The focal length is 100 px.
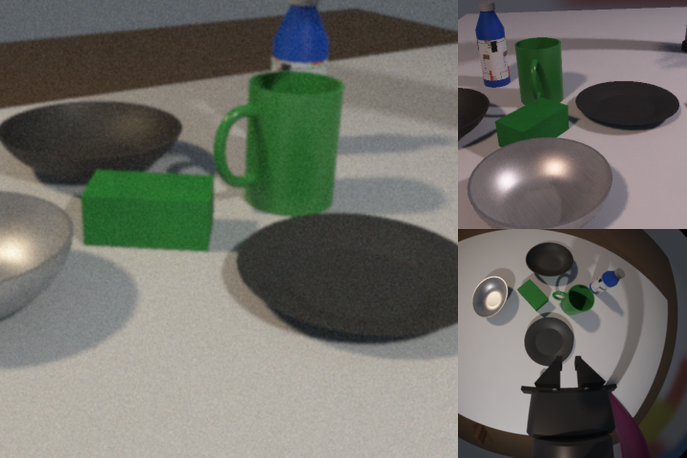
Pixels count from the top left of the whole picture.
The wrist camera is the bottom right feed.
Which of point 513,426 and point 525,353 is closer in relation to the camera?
point 525,353

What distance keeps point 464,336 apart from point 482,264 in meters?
0.313

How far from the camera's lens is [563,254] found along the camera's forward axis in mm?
285

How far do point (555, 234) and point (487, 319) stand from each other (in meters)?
0.478

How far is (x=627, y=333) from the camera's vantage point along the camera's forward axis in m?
0.446

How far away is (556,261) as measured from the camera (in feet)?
0.970

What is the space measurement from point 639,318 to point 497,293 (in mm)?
658

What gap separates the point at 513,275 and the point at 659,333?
919 millimetres

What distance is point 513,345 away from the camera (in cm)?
31.2

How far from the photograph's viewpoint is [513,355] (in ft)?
1.042

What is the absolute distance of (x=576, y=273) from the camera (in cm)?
33.0

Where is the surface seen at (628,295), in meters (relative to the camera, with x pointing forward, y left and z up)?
(0.416, -0.283, 0.238)

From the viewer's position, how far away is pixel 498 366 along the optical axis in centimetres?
30.5

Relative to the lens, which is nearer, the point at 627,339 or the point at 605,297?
the point at 605,297

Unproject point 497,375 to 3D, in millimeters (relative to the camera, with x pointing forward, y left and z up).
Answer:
(307, 290, -126)

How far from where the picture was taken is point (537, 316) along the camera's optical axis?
1.052 feet
